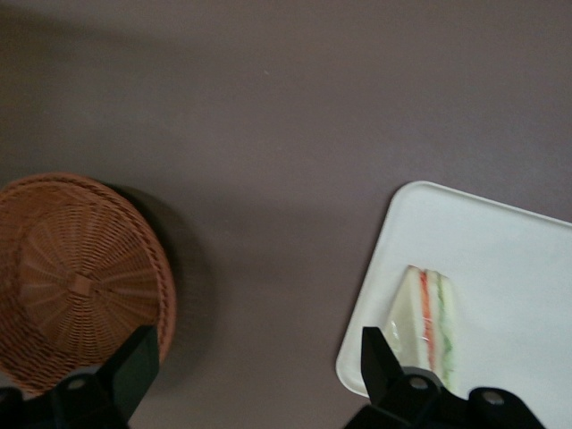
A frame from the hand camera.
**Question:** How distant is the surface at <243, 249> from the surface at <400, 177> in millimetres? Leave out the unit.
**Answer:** 207

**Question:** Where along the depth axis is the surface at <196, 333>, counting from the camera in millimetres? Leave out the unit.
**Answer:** 454

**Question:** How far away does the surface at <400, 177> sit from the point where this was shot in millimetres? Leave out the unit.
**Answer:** 395

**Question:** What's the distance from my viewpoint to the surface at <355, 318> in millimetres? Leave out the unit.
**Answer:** 415

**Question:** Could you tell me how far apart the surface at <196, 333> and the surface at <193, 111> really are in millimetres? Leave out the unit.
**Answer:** 285

